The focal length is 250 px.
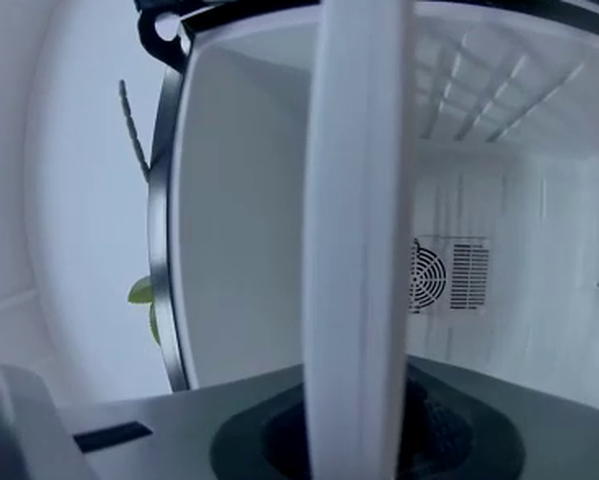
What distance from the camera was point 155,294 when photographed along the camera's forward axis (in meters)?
0.150

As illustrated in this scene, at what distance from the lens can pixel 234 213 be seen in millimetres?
175

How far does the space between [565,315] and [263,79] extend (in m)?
0.459

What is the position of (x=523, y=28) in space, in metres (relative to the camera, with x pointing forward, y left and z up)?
(0.065, -0.100, 0.109)

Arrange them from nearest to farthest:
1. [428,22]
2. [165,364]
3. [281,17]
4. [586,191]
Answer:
[428,22] → [281,17] → [165,364] → [586,191]

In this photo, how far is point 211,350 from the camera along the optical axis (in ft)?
0.525

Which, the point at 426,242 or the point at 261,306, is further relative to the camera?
the point at 426,242

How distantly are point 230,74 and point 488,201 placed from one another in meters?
0.306

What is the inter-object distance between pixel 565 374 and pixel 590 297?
0.136 metres

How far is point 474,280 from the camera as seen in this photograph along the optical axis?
0.264 meters

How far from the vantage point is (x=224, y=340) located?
171 millimetres

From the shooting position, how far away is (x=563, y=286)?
0.210 meters

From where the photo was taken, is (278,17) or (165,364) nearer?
(278,17)

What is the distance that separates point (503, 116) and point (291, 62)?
0.183m

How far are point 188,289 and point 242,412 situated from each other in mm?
96

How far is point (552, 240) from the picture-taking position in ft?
0.703

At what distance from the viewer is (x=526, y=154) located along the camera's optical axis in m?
0.218

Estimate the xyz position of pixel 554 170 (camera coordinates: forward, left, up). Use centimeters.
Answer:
(20.3, -32.4, 9.6)

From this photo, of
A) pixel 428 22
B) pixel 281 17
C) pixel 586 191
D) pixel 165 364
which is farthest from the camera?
pixel 586 191

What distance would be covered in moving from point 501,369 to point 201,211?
1.376ft

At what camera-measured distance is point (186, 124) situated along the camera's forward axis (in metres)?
0.138

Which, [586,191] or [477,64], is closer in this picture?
[477,64]

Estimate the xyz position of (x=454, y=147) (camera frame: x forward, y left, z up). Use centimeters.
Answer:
(25.5, -18.8, 11.9)
